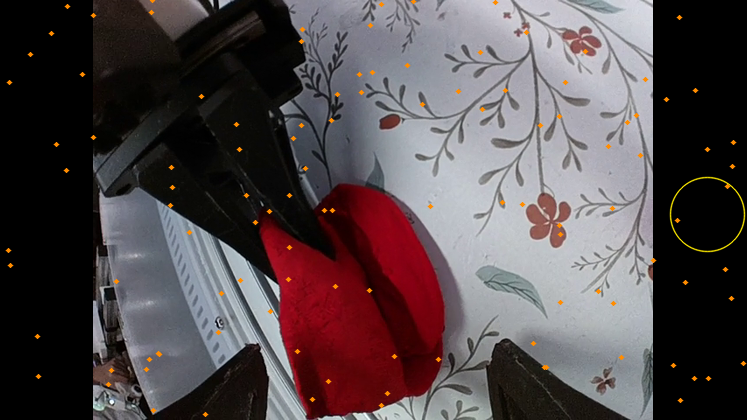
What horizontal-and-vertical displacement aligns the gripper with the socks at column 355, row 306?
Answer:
Left 0.8 cm, then up 1.4 cm.
